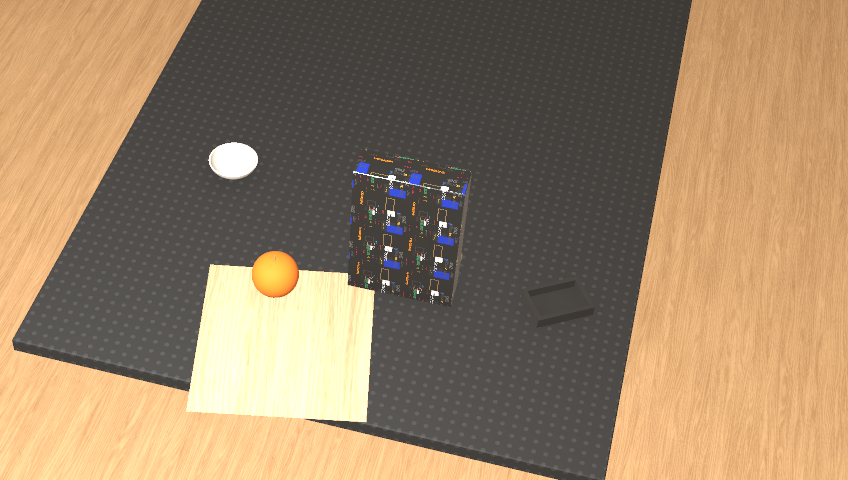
Given pixel (x=598, y=159) and the box located at (x=407, y=226), the farther one from the lens is pixel (x=598, y=159).
The camera is separated from the bowl located at (x=233, y=160) by 269cm.
Pixel (x=168, y=55) appears at a camera distance of 392cm.
The estimated depth of pixel (x=109, y=233) from the camera is 255cm.
The box located at (x=407, y=226) lies at a distance from the bowl located at (x=233, y=160) of about 47cm.
Looking through the camera, pixel (x=190, y=284) is about 248cm away.
From pixel (x=797, y=284) to pixel (x=395, y=292) it is 140cm.
